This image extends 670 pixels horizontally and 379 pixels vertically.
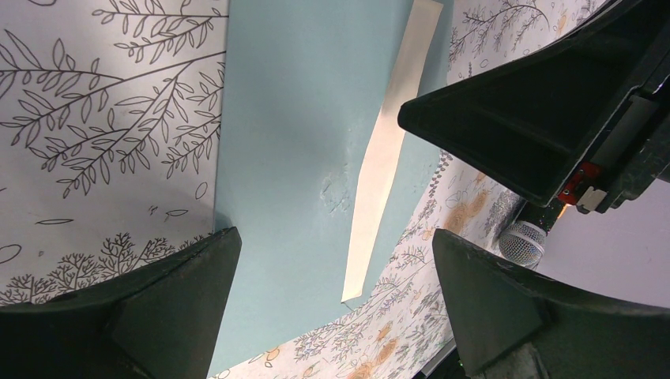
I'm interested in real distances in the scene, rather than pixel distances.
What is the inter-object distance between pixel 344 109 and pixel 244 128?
54 mm

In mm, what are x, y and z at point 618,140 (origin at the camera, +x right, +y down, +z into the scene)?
(110, -21, 132)

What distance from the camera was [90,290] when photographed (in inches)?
3.11

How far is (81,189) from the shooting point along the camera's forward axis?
0.350 feet

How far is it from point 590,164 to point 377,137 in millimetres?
100

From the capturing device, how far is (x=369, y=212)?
0.217m

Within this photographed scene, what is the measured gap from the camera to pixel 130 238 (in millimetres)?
123

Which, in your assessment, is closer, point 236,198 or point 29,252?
point 29,252

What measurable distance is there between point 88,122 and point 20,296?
2.39 inches

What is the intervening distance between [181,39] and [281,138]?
0.055m

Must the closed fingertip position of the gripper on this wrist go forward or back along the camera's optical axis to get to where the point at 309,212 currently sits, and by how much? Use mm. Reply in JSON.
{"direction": "forward", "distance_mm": 31}

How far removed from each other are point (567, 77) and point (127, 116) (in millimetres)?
161

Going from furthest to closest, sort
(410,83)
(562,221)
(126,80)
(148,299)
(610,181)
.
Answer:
1. (562,221)
2. (410,83)
3. (610,181)
4. (126,80)
5. (148,299)

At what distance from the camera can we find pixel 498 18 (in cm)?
22.7

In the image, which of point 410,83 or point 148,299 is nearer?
point 148,299

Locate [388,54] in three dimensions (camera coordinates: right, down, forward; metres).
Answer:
(0.026, -0.071, 0.172)

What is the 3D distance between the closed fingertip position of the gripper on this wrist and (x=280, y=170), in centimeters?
3.8

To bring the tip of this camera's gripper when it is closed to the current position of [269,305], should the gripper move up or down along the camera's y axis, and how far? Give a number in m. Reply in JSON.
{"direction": "down", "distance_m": 0.044}

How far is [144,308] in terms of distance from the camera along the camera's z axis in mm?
79

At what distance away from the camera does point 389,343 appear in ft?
1.093

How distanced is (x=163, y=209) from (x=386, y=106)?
0.403 ft

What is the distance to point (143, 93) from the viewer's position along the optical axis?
107 mm

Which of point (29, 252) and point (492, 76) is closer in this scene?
point (29, 252)

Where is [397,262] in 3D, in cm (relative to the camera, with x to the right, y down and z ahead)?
(4.9, 5.6, 27.3)

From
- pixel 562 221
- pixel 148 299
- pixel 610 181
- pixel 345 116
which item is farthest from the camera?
pixel 562 221

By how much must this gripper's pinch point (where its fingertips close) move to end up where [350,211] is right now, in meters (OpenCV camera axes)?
(0.010, -0.008, 0.054)

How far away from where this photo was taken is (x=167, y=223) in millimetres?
131
